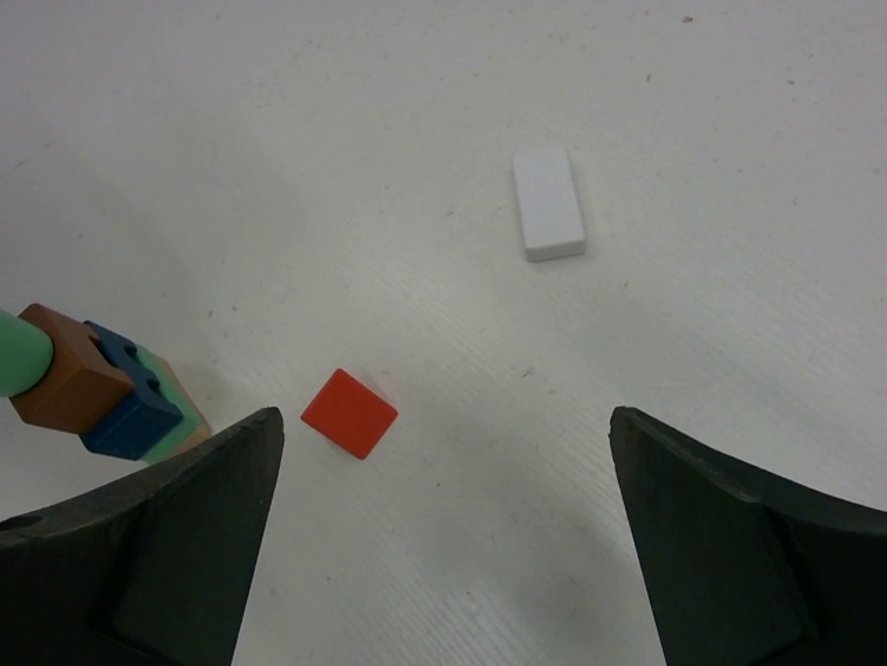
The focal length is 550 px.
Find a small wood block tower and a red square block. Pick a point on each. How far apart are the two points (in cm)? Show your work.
Small wood block tower: pixel (104, 391), depth ≈ 22.4 cm
Red square block: pixel (349, 412), depth ≈ 25.9 cm
Offset in the image plane ≈ 9.7 cm
Depth offset = 25.9 - 22.4 = 3.5 cm
Distance = sqrt(offset in the image plane^2 + depth offset^2) = sqrt(9.7^2 + 3.5^2) = 10.3 cm
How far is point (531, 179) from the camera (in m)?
0.289
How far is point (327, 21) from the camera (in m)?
0.379
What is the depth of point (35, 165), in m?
0.385
